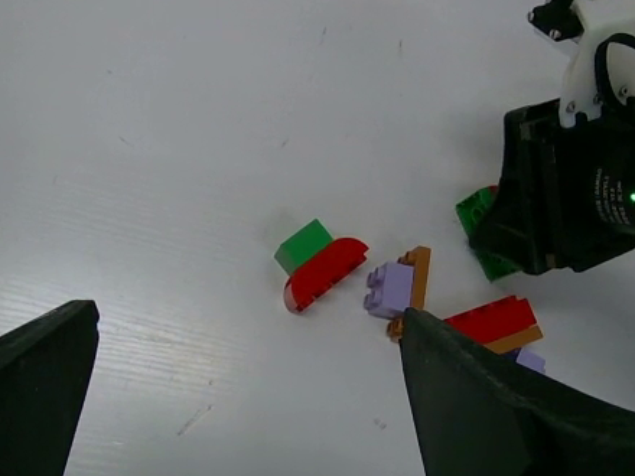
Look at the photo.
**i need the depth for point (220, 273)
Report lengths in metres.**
About 0.388m from the camera.

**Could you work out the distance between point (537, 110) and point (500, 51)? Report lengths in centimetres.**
18.7cm or so.

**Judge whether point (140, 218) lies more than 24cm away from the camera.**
yes

